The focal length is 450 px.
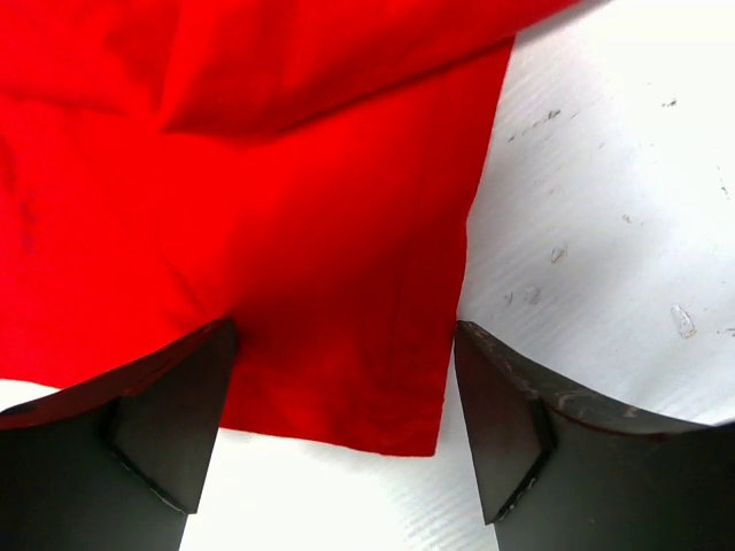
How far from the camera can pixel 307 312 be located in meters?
0.145

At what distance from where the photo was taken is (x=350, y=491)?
0.584 ft

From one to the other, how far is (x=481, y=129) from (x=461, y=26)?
0.026m

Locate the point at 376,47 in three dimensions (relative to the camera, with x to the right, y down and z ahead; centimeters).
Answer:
(0.4, -5.9, 11.3)

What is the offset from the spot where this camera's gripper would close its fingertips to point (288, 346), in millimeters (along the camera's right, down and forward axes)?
(-18, 5, 2)

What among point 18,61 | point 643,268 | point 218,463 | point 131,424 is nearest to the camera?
point 131,424

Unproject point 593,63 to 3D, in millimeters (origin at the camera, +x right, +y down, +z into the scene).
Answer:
(61, -57, 117)

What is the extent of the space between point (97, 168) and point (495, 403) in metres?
0.127

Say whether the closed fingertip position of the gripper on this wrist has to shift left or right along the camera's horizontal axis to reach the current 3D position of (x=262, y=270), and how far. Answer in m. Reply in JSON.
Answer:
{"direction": "left", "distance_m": 0.024}

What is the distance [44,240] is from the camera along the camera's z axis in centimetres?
13.8

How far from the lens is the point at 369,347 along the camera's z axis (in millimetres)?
149

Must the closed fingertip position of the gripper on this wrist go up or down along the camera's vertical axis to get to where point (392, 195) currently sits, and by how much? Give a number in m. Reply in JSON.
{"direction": "up", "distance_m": 0.041}

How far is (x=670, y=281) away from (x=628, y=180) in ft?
0.123

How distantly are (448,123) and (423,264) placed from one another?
0.136 feet

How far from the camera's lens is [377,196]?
0.130 m

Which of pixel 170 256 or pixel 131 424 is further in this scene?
pixel 170 256

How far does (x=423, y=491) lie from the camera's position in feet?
0.582

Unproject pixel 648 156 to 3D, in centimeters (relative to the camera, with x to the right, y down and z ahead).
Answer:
(8.2, -3.5, 12.6)

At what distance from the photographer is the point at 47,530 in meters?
0.066

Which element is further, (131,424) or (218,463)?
(218,463)

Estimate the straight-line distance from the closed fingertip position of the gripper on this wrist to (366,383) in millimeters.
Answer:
21

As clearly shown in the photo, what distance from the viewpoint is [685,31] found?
0.372 ft

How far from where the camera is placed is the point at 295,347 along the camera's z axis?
151 millimetres

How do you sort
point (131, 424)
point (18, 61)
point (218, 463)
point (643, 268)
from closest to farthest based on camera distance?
point (131, 424) → point (18, 61) → point (643, 268) → point (218, 463)

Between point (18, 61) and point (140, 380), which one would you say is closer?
point (140, 380)

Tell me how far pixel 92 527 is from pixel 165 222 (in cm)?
8.6
